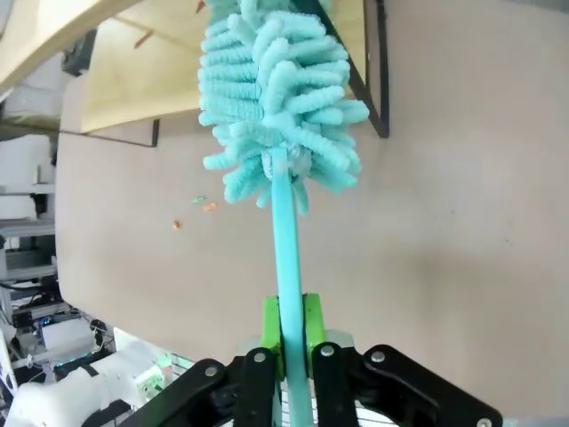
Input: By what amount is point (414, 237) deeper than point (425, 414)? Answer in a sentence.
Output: The additional distance from the camera to point (414, 237), beyond point (425, 414), is 0.303 m.
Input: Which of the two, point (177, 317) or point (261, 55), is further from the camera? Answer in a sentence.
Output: For point (177, 317) versus point (261, 55), the deeper object is point (177, 317).
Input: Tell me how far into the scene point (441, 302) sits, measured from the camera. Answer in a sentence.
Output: Seen from the camera, point (441, 302) lies at a depth of 0.367 m.
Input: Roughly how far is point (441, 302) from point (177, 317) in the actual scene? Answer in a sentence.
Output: Taking depth into account, point (441, 302) and point (177, 317) are 0.438 m apart.
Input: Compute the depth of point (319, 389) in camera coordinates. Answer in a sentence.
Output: Relative to the camera, point (319, 389) sits at a depth of 0.086 m.
